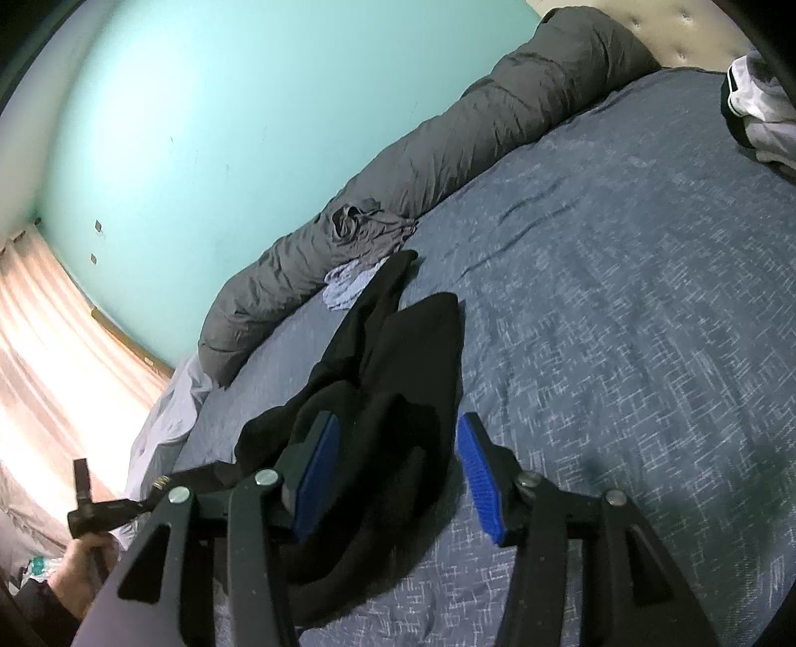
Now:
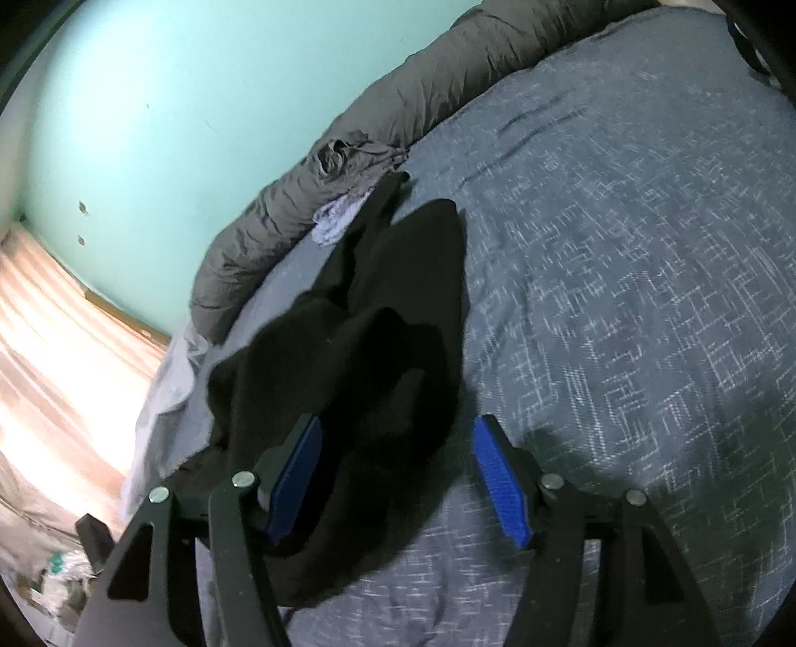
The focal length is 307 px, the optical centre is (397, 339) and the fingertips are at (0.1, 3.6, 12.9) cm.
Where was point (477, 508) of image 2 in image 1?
[459, 547]
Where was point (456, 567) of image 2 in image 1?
[442, 590]
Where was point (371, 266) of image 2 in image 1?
[382, 346]
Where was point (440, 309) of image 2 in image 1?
[438, 393]
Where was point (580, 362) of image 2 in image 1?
[541, 445]
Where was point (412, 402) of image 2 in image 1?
[415, 478]
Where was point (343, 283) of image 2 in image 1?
[355, 356]
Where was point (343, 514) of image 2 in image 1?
[361, 552]
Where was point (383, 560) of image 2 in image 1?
[386, 587]
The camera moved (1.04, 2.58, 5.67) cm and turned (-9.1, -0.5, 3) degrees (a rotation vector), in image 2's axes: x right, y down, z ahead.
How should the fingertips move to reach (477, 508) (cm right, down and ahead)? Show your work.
Match in image 1: (459, 547)
Lens distortion: too large to triangulate
Estimated depth ~ 13.2 cm
Right of the camera ~ 4.0 cm
Down from the camera ~ 8.4 cm
Offset = (right, down, depth) - fingertips = (4.0, 8.4, 13.2) - (0.1, 3.6, 12.9) = (3.9, 4.8, 0.3) cm
Between the fingers? no
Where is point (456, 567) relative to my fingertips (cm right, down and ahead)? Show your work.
Match in image 1: (442, 590)
Lens distortion: too large to triangulate
Estimated depth ~ 12.0 cm
Right of the camera ~ 2.9 cm
Down from the camera ~ 11.4 cm
Offset = (right, down, depth) - fingertips = (2.9, 11.4, 12.0) - (0.1, 3.6, 12.9) = (2.8, 7.8, -0.9) cm
Between the fingers? no
